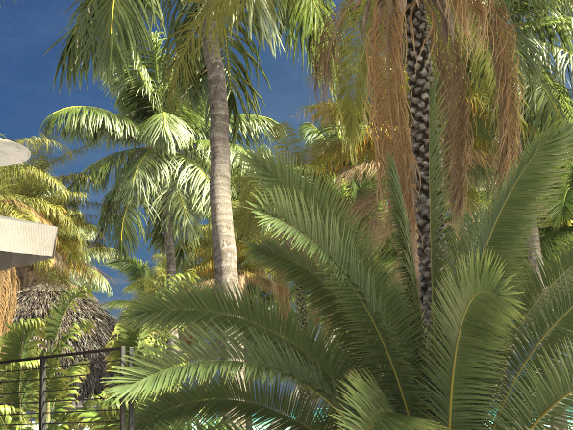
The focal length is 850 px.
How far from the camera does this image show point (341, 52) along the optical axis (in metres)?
11.9

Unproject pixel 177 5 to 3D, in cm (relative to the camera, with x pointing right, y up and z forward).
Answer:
(-212, 407, 1681)

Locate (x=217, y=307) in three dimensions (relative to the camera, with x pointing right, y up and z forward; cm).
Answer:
(-53, -72, 663)

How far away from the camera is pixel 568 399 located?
17.8 ft

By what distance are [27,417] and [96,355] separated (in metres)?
9.18

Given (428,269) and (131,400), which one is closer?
(131,400)

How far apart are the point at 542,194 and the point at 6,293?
17357 millimetres

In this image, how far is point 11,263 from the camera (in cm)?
626

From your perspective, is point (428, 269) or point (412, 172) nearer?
point (428, 269)

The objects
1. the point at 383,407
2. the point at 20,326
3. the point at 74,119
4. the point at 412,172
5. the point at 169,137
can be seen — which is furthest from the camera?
the point at 74,119

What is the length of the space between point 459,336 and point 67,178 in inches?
1075

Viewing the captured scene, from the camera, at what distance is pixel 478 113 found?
2057 centimetres

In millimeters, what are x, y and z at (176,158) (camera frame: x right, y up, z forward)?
(-4161, 2144, 32604)

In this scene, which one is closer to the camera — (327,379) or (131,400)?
(131,400)

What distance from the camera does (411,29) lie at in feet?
30.3

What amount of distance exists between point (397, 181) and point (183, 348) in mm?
2940

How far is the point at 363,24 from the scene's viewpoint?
960 cm

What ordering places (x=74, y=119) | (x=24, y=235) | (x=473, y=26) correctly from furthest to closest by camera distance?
(x=74, y=119)
(x=473, y=26)
(x=24, y=235)

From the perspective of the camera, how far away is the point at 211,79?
1443 centimetres

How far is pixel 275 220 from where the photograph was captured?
17.0 ft

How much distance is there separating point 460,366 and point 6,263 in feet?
10.9

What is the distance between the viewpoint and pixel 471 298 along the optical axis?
15.9 ft

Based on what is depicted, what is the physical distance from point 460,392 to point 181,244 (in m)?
27.9
